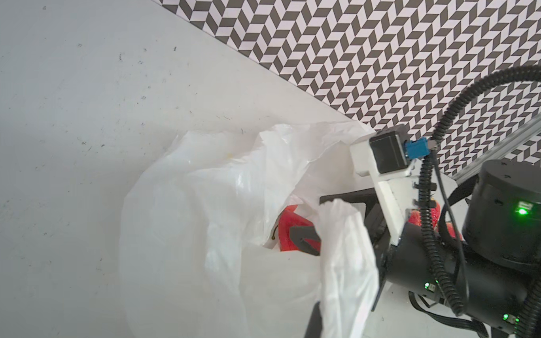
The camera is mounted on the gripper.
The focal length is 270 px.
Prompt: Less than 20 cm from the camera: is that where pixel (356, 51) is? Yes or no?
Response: no

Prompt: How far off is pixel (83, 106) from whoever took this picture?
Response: Approximately 33 cm.

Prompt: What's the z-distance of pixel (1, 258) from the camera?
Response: Pixel (1, 258) sits about 23 cm away.

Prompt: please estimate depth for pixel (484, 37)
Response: Somewhere near 53 cm.

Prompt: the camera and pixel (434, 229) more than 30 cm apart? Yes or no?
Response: no

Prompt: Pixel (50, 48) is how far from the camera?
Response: About 36 cm.

